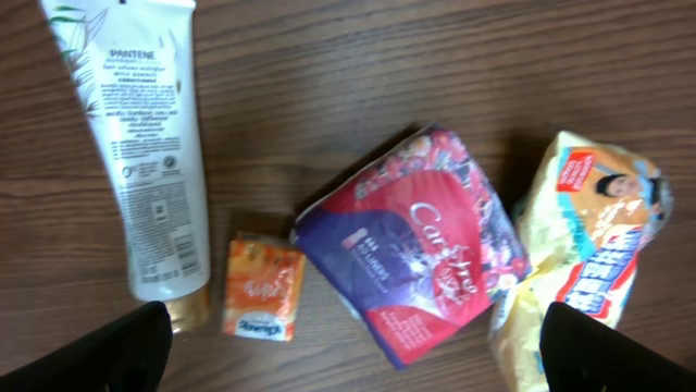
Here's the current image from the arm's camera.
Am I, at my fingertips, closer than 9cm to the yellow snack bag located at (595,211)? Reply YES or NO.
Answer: NO
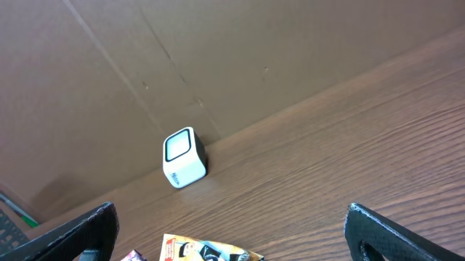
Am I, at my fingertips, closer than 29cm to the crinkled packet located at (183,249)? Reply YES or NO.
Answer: YES
